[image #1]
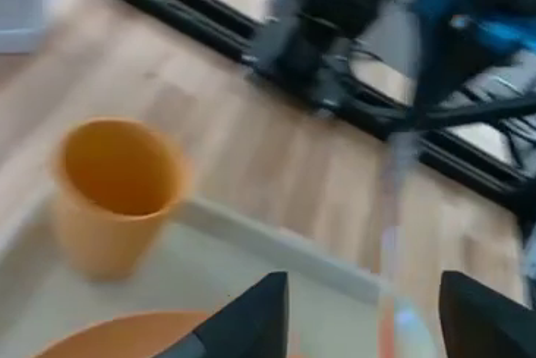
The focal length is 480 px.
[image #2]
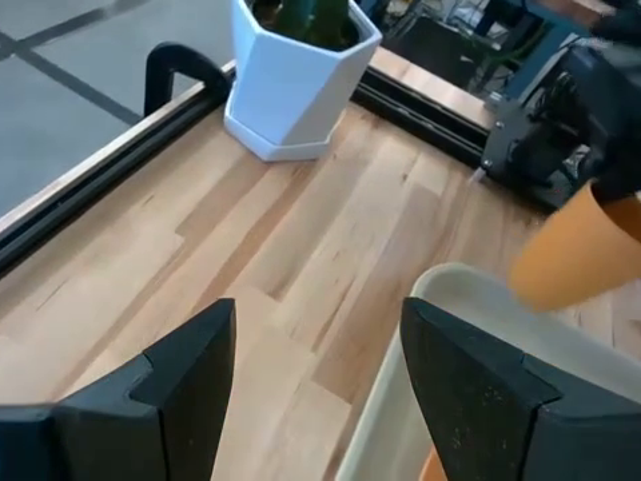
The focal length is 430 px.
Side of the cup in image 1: left.
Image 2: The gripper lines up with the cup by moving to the right.
